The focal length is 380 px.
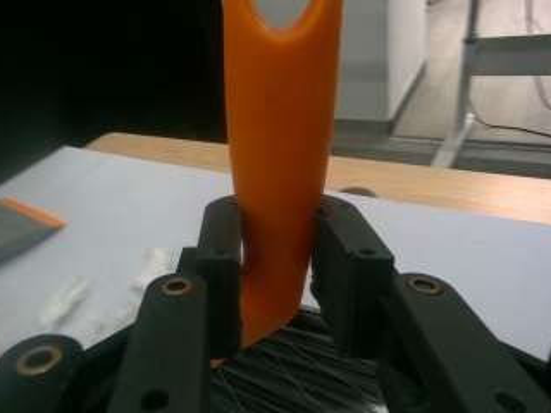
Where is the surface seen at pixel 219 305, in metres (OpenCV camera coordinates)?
(-0.012, 0.021, 0.077)

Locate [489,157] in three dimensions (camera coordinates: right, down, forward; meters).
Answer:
(0.788, -0.181, 1.446)

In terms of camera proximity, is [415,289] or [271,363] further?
[271,363]

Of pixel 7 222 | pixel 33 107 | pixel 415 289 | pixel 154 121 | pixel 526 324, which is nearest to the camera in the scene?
pixel 415 289

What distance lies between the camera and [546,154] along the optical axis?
4.621 feet

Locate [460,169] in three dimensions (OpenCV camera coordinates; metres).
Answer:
(0.670, -0.135, 1.417)

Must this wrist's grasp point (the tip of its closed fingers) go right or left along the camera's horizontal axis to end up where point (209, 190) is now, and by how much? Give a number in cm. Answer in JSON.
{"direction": "left", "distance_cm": 8.2}

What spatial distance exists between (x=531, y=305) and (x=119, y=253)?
1.190ft

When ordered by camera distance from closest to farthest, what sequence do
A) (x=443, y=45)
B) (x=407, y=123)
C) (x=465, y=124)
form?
(x=465, y=124) → (x=407, y=123) → (x=443, y=45)

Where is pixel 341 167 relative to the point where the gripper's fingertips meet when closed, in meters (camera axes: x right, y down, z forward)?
(0.083, -0.055, 0.367)

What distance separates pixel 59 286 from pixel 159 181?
18.7cm

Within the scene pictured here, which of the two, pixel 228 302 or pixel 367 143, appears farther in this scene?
pixel 367 143

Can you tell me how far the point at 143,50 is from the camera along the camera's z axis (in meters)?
0.978

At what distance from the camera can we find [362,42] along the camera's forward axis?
1.485 metres

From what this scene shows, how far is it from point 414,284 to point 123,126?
3.328ft

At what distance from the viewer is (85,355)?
62 mm

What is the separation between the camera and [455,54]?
2.238 metres

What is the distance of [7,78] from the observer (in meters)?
0.717

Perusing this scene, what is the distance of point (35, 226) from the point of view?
1.499ft

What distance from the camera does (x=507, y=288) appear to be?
0.924 feet

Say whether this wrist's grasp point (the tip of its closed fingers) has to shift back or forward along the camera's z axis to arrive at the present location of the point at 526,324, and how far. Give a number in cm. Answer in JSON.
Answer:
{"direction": "forward", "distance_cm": 14.5}

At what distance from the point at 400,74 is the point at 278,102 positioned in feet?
5.791

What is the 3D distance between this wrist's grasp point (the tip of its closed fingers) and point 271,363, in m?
0.181

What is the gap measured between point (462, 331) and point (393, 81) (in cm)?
169.7

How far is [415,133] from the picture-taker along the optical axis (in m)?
1.646

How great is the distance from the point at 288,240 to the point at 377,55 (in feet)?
5.163
